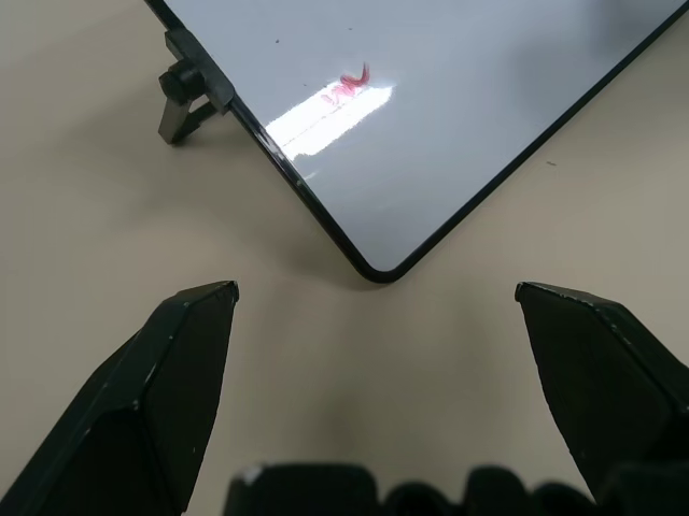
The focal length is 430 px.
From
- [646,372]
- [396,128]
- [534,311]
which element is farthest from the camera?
[396,128]

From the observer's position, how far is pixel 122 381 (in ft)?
0.199

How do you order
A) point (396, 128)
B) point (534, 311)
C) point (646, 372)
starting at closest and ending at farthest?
1. point (646, 372)
2. point (534, 311)
3. point (396, 128)

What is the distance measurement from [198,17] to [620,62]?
19.6 cm

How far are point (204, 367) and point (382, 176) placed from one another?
0.344ft

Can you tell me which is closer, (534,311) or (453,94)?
(534,311)

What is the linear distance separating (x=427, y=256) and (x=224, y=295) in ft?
0.312

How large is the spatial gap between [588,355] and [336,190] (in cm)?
10.1

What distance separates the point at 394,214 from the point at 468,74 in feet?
0.233

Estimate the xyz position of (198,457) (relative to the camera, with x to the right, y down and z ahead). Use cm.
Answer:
(-2.7, 3.6, 7.7)

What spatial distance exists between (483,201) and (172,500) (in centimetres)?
15.6

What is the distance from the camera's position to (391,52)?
16.7 cm

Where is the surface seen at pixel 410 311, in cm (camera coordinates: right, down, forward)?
(2.5, 1.9, 15.8)

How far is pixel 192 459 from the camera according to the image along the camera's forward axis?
7.3cm

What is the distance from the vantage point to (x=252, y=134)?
15.0 centimetres

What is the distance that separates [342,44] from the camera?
0.161m

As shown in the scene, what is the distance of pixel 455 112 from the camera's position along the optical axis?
17.3cm

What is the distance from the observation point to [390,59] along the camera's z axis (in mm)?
167

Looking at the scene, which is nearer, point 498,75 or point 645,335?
point 645,335

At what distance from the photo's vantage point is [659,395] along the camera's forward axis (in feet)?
0.198

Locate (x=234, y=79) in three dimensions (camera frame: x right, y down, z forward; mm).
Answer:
(-39, -64, 149)

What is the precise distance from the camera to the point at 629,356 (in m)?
0.066

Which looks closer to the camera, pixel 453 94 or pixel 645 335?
pixel 645 335
